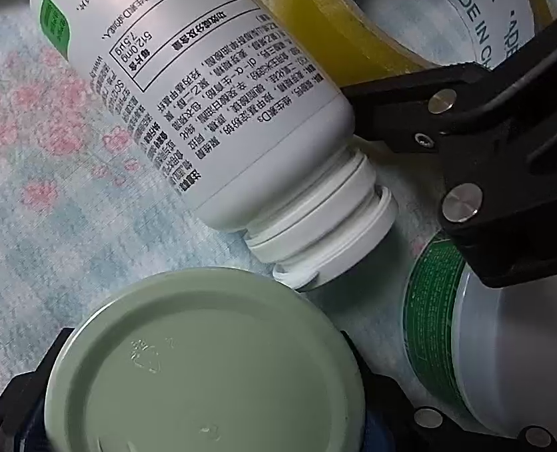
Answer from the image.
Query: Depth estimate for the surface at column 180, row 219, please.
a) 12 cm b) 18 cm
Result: a)
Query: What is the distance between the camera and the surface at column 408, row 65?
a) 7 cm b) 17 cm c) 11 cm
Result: c)
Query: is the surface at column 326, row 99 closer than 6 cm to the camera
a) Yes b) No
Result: b)
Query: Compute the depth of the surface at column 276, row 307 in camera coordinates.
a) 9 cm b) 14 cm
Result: a)
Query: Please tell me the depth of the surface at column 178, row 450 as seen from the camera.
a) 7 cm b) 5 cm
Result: a)
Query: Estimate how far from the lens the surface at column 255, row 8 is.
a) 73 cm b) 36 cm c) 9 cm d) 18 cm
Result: c)
